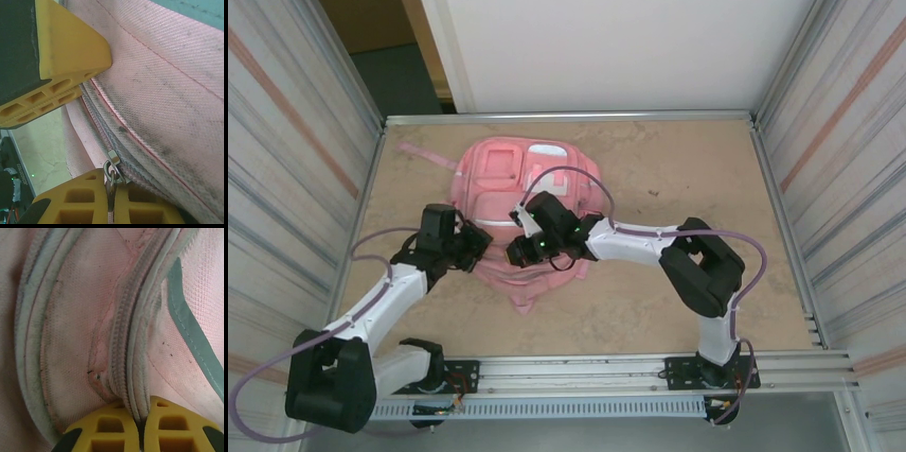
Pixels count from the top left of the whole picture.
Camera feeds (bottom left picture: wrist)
Determine, in the wrist camera frame, whether the TCP must shift up or down to point straight at the zip at pixel (127, 344).
Answer: up
